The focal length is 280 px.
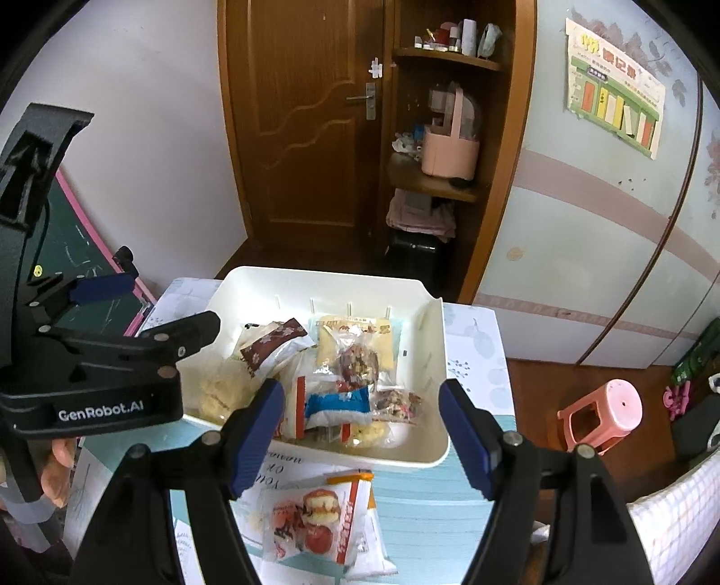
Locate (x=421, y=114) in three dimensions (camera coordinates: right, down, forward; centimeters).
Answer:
(27.2, -87.4, 98.0)

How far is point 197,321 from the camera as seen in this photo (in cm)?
12.0

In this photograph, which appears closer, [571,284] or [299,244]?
[571,284]

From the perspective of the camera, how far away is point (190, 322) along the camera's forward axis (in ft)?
0.381

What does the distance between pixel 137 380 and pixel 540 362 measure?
1.441 metres

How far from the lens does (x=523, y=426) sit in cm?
92.1

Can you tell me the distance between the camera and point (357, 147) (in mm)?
1179

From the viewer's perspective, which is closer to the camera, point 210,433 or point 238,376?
point 210,433

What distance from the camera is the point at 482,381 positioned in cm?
35.7

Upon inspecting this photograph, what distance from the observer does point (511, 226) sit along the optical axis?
70.0 centimetres

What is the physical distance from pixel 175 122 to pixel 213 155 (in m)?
0.342

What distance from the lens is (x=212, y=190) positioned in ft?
3.943

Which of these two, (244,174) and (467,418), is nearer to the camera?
(467,418)

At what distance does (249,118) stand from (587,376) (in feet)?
7.351

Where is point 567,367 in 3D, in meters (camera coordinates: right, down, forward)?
(1.055, 0.293, 1.092)

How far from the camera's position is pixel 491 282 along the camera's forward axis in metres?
0.862

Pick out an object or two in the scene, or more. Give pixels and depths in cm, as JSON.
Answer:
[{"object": "snack bin", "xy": [434, 360], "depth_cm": 31.6}]

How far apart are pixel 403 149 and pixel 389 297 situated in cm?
87.7
